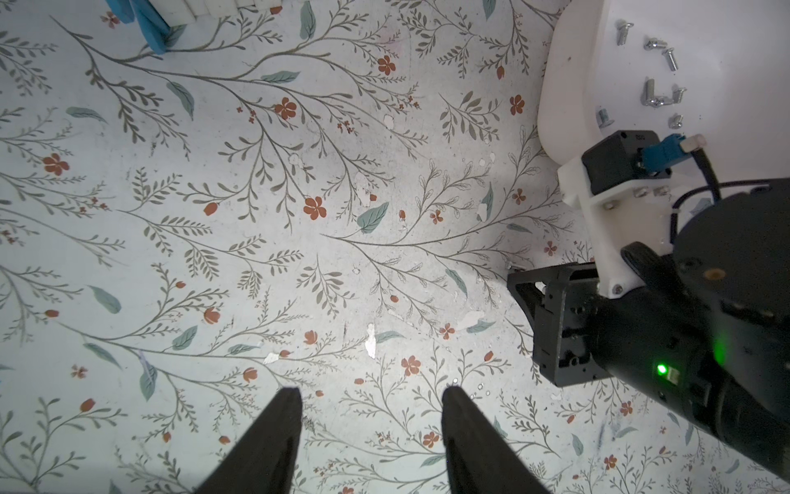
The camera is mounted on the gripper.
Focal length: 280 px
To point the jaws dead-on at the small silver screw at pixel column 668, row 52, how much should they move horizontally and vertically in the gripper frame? Move 11.4 inches right and 4.9 inches up.
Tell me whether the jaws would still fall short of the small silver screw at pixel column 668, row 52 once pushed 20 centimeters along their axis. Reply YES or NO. YES.
